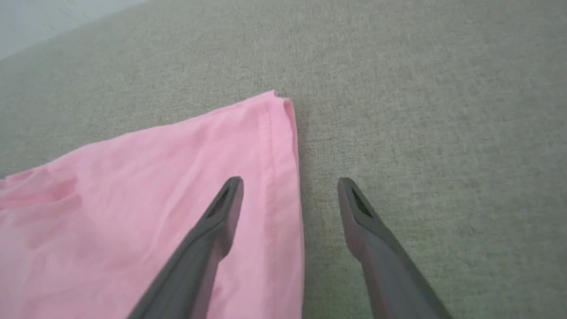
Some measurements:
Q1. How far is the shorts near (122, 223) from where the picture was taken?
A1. From the viewpoint of this photo, the shorts near (122, 223) is 133 mm away.

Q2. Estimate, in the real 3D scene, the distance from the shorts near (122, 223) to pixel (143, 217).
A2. The shorts near (122, 223) and pixel (143, 217) are 12 mm apart.

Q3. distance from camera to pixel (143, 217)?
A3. The distance from the camera to pixel (143, 217) is 132 mm.

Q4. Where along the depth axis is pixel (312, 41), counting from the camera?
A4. Pixel (312, 41) is at a depth of 173 mm.

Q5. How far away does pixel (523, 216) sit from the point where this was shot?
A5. Relative to the camera, pixel (523, 216) sits at a depth of 101 mm.

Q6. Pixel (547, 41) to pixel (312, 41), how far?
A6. The 3D distance between pixel (547, 41) and pixel (312, 41) comes to 144 mm.

